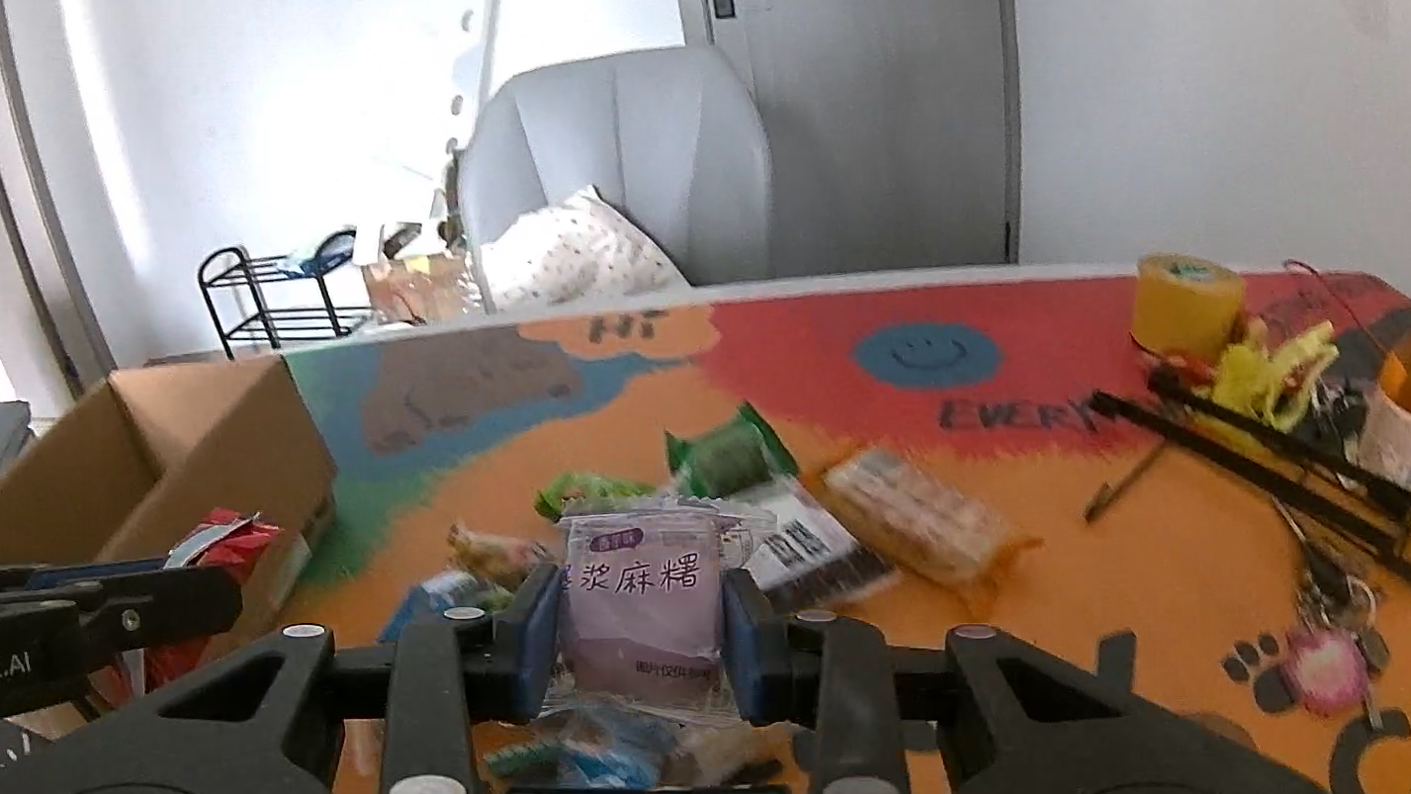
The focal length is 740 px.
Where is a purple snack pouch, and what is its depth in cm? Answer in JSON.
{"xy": [638, 629], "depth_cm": 12.8}
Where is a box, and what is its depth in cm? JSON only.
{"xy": [160, 446], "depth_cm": 39.0}
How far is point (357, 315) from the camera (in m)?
2.063
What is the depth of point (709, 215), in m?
1.049
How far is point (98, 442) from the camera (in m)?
0.361
